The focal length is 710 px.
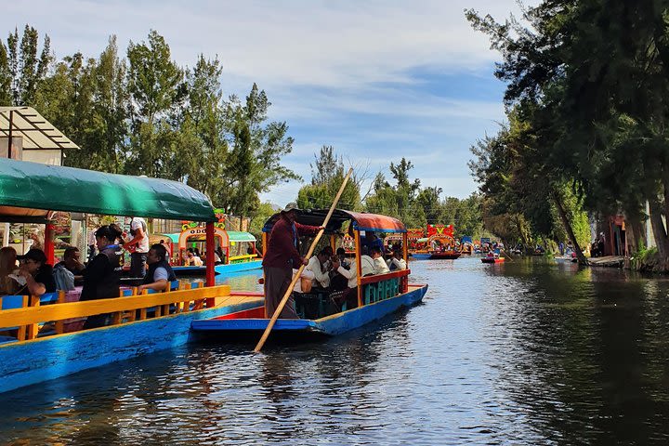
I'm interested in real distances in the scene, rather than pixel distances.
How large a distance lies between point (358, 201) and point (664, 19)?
54.3 m

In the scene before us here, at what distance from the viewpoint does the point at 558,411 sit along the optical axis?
25.8 feet

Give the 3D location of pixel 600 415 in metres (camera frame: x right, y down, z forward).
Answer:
(2.84, 2.05, 7.61)

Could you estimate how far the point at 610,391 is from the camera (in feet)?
28.8

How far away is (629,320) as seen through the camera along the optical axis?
15891 millimetres

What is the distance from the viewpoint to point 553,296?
74.8ft

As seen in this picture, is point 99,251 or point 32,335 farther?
point 99,251

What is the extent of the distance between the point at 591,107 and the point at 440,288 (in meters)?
10.6

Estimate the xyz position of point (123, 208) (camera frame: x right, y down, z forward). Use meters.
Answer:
(-3.20, -0.22, 10.83)

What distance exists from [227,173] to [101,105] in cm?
1088

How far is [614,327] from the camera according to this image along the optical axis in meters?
14.7

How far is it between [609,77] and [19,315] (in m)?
16.4

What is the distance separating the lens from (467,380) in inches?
379

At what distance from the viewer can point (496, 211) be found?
236 ft

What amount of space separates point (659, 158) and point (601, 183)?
5.77 feet

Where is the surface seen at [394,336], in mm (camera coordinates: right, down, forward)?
(1167, 2216, 13906)

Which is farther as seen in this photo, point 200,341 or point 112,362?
point 200,341

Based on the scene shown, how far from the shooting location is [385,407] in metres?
8.11

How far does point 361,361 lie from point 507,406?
330 centimetres

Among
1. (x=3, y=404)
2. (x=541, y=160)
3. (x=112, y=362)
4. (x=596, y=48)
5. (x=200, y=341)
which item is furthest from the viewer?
(x=541, y=160)

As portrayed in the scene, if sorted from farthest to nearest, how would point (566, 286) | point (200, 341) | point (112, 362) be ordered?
point (566, 286) > point (200, 341) > point (112, 362)

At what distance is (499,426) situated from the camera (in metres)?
7.27

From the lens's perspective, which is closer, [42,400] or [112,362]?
[42,400]
